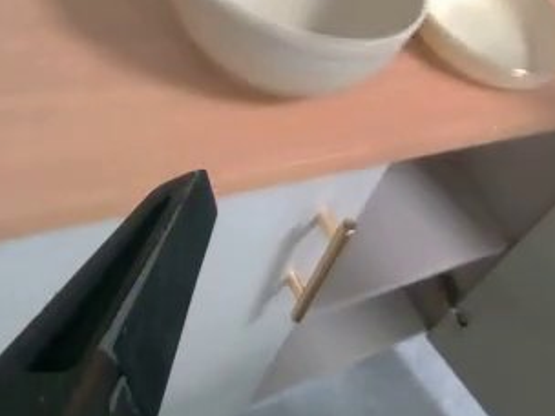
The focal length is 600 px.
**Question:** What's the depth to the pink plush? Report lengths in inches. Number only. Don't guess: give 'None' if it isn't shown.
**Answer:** None

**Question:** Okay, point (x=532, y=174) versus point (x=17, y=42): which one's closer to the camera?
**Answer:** point (x=17, y=42)

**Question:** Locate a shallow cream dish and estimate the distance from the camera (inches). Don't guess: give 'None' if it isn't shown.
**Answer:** (x=495, y=19), 17.5 inches

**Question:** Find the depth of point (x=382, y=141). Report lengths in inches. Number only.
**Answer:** 12.3

